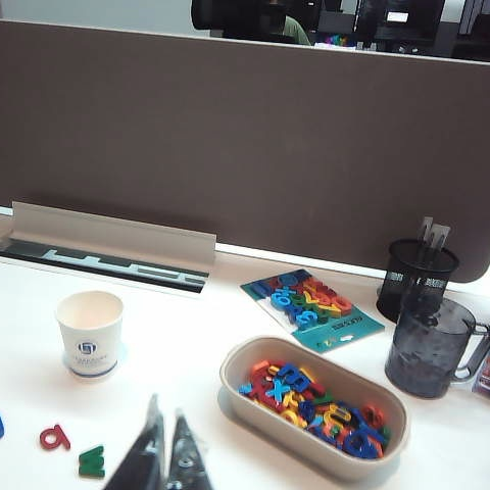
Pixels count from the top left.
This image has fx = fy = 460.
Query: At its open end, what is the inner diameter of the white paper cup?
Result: 6.5 cm
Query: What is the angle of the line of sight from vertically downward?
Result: 62°
